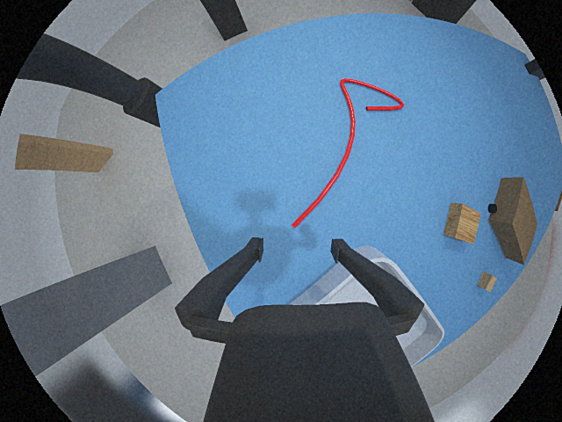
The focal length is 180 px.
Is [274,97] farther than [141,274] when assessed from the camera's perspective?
No

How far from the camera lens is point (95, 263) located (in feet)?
4.88

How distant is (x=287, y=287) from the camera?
10.36 inches

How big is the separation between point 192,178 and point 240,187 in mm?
84

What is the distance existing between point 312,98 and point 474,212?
1.072 ft

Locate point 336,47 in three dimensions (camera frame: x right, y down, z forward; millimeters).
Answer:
(96, -279, 219)

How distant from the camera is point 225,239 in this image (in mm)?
268

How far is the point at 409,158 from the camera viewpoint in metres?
0.22

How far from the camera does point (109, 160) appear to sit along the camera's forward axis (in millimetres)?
1305

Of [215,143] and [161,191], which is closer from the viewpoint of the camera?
[215,143]

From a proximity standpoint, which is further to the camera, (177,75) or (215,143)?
(177,75)

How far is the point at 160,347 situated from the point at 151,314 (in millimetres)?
572

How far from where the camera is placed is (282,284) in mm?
263

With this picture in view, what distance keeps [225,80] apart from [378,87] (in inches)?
9.75

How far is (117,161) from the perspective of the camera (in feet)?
4.22

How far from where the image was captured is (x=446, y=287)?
0.23m

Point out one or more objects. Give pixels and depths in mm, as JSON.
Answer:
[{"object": "block", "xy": [462, 222], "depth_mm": 191}]

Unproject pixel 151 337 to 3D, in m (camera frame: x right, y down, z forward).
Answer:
(-1.546, 1.504, 1.448)
